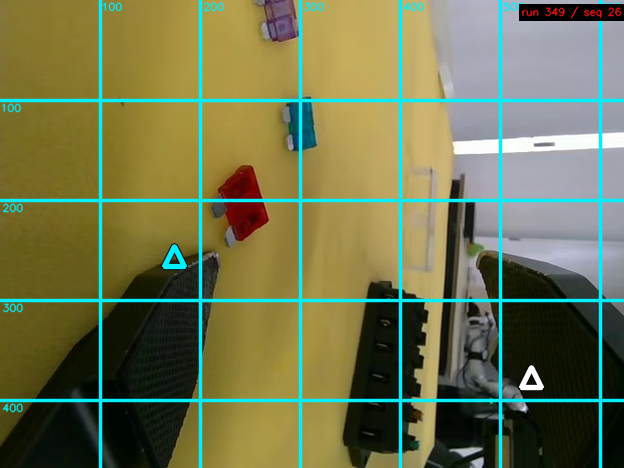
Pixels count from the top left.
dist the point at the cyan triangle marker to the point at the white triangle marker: 8 cm
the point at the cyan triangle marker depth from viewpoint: 9 cm
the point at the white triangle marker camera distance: 7 cm
